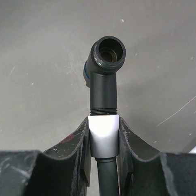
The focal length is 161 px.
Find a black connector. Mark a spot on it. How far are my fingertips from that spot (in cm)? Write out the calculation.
Where the fingertips would meet: at (105, 121), depth ≈ 14.9 cm
Black connector: at (103, 73), depth ≈ 10.9 cm
Ahead = object depth − fingertip depth = 10.9 − 14.9 = -4.0 cm
Right of the fingertips ≈ 0.0 cm
Down from the fingertips ≈ -3.8 cm
Distance = √(ahead² + right² + down²) = √((-4.0)² + 0.0² + (-3.8)²) = 5.5 cm
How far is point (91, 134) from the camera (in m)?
0.112
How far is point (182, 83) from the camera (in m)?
0.229
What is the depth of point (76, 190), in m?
0.073
